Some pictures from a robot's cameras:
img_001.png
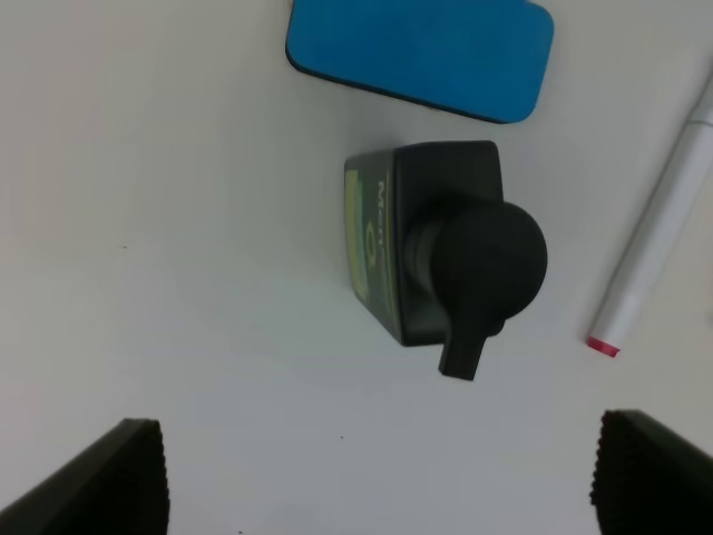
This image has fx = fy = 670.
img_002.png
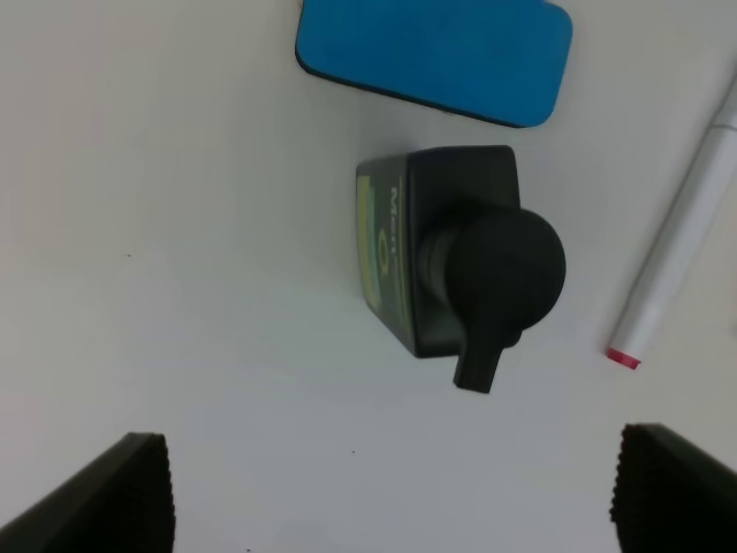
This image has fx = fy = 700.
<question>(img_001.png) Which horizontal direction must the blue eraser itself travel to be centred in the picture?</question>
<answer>left</answer>
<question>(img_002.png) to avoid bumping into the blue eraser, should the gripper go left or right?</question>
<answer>left</answer>
